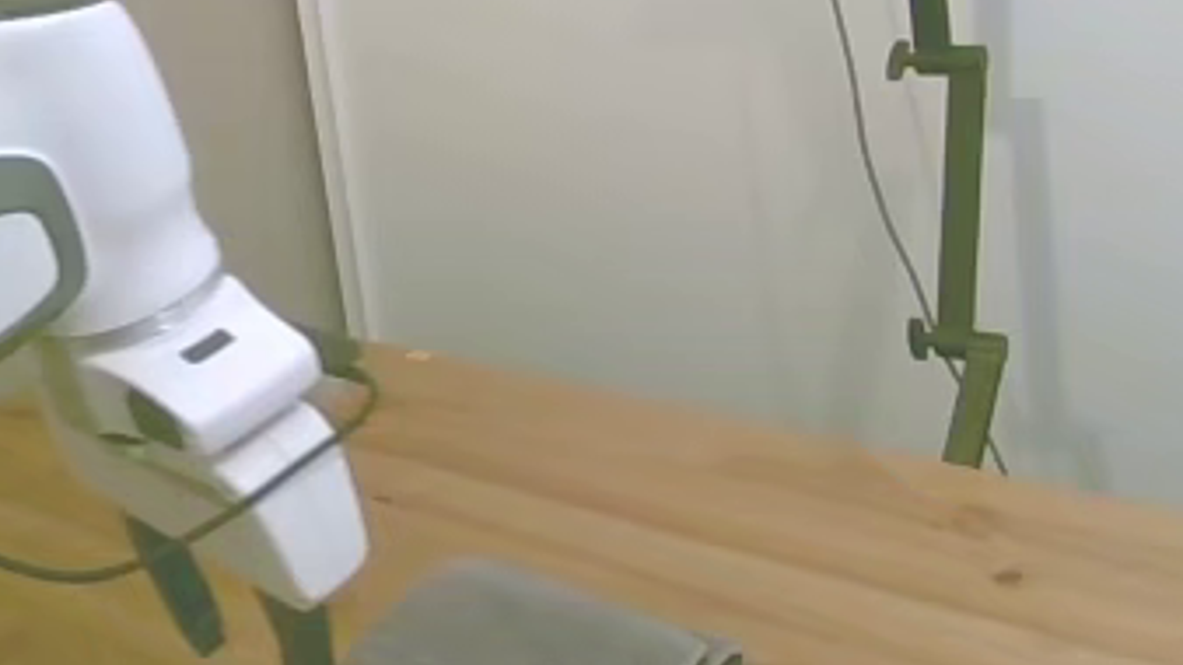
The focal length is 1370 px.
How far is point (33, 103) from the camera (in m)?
0.513
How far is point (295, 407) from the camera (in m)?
0.557
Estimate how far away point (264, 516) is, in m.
0.538
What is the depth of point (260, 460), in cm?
53.8
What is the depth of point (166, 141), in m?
0.552
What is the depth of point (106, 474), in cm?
65.3
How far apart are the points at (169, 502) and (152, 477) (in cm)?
1.4
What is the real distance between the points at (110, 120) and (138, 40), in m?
0.039
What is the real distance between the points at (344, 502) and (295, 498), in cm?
2.6
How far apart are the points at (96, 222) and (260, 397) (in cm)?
9.4
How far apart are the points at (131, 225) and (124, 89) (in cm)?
5.4
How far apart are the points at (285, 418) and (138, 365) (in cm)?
6.3
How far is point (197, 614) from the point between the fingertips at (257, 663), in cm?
4.2
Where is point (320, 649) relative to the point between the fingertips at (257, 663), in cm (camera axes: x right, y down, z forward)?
3.4, -2.3, -4.5
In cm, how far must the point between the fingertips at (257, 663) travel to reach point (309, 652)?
6.2
